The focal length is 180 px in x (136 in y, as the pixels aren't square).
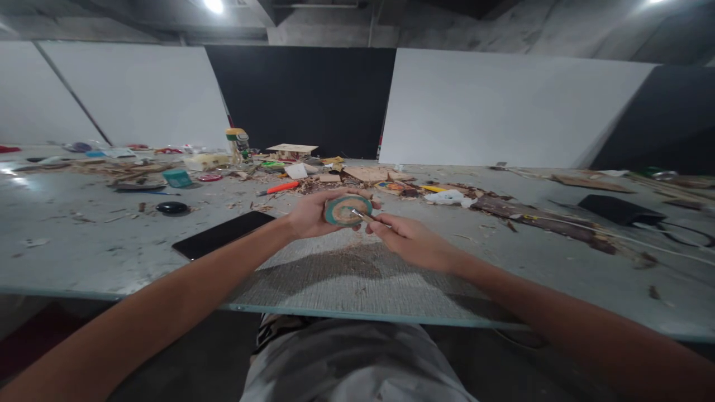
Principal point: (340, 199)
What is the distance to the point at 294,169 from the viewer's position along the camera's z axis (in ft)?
2.229

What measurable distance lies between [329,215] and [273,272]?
14.0cm

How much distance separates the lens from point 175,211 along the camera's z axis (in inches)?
16.26

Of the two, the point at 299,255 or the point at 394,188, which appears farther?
the point at 394,188

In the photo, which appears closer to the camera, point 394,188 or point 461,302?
point 461,302

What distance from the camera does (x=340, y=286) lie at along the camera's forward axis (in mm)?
244

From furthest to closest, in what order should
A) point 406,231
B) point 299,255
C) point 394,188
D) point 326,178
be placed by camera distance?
point 326,178
point 394,188
point 299,255
point 406,231

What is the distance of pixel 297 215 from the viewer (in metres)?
0.238

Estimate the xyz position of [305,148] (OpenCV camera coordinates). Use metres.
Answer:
(-0.182, -0.353, 0.913)

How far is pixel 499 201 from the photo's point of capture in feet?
1.696

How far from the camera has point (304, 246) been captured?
317 mm

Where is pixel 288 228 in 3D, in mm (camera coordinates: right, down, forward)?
(-71, 51, 240)

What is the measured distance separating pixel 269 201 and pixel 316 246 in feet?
0.812

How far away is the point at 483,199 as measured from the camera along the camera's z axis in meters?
0.514

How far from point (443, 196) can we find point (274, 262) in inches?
19.40

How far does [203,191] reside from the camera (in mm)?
543

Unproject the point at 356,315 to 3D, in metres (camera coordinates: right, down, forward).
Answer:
(0.019, 0.185, 0.211)

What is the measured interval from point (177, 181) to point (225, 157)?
0.966 feet

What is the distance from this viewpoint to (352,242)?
0.330 m

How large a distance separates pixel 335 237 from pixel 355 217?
0.098 metres

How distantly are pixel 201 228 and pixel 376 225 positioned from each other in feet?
1.172

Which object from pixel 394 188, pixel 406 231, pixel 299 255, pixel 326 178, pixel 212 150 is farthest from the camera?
pixel 212 150
